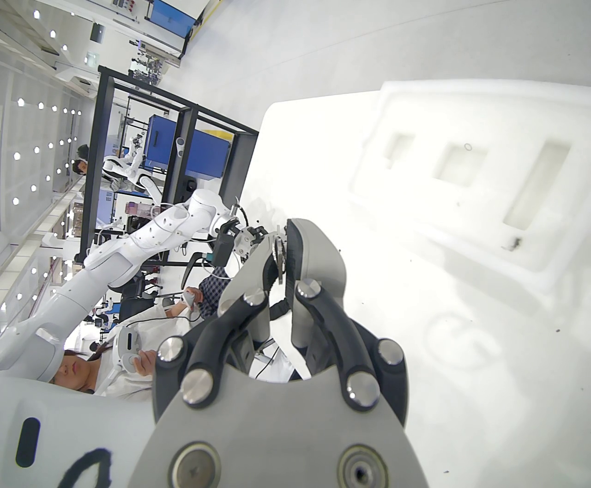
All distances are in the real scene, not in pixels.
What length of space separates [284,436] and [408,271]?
1.128 feet

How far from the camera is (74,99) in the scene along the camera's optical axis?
4412mm

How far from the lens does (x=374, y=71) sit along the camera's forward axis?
1.096 meters

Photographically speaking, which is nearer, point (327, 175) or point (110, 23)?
point (327, 175)

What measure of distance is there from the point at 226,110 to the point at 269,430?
305.8 cm

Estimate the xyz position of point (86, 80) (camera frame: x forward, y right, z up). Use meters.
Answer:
(4.439, -4.416, 3.450)

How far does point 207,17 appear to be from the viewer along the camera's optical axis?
3.946 meters

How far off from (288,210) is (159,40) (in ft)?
20.607

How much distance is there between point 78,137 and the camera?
4.550 m

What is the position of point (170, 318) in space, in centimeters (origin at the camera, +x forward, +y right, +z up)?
(94.3, -50.9, -35.0)

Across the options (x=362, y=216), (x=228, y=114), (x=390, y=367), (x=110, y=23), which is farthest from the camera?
(x=110, y=23)

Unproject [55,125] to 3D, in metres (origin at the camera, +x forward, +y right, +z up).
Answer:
(4.291, -4.924, 2.367)

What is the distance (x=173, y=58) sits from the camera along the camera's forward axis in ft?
15.308

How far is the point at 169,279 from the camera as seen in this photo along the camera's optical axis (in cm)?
337.7

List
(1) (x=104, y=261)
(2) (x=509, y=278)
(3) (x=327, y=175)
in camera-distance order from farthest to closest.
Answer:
(1) (x=104, y=261), (3) (x=327, y=175), (2) (x=509, y=278)

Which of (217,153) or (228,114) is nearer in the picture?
(217,153)

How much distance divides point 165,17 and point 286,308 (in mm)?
6321

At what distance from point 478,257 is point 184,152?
1.058m

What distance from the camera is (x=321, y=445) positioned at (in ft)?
0.151

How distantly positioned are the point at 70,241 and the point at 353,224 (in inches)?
241.91

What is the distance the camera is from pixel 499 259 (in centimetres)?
22.9

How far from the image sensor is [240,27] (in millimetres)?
2595
